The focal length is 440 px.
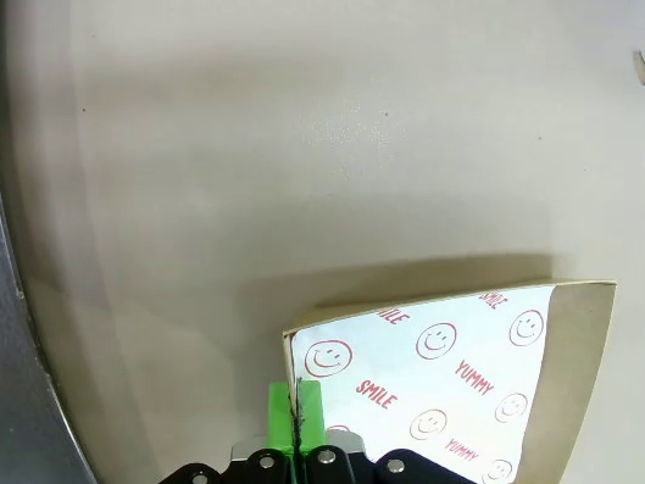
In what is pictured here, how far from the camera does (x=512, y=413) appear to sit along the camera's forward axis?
19.2cm

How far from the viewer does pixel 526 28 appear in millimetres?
152

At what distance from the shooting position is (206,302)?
16.1 cm

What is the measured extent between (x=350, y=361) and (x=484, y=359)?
0.204 ft

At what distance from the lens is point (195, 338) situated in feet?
0.537

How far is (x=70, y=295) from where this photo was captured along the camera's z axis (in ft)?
0.496

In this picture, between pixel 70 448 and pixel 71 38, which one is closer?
pixel 71 38

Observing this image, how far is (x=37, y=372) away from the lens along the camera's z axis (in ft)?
0.495

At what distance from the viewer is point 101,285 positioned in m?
0.153

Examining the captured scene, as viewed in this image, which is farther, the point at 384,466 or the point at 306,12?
the point at 306,12

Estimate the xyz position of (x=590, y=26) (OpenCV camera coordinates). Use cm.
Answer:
(12.0, -9.8, 15.6)

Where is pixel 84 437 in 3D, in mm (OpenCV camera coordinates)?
(-108, 88, 167)

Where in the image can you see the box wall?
[289, 359]

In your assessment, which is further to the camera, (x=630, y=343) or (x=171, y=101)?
(x=630, y=343)

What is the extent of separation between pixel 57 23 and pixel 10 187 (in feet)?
0.206

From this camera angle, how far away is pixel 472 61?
6.02 inches

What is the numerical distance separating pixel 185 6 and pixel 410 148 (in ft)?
0.310

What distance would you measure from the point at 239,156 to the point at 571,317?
0.495 ft
